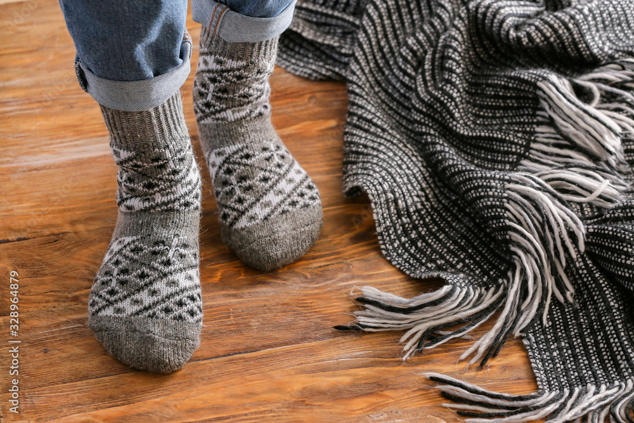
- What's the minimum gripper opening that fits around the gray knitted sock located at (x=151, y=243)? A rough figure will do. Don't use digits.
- four inches
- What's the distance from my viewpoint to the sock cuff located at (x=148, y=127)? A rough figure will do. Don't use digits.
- thirty inches
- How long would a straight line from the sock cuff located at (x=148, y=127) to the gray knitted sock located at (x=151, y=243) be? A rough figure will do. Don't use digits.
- six inches
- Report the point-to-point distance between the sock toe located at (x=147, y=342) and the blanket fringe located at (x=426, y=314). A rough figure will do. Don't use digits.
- thirteen inches
